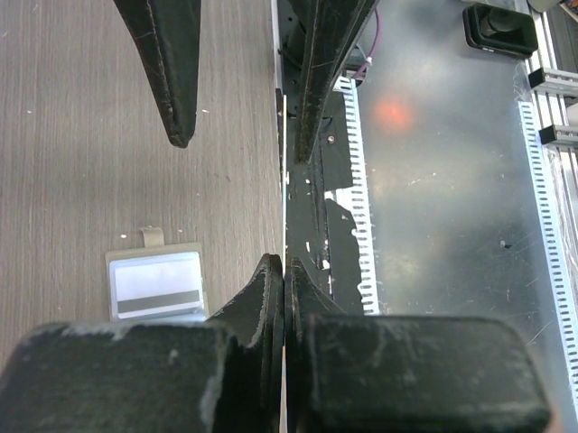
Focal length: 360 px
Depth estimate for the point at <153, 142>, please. Around 427 mm.
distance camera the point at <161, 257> Around 399 mm.
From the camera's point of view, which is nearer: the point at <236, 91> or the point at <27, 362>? The point at <27, 362>.
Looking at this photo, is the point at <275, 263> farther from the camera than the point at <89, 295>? No.
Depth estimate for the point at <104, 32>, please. Around 432 mm.
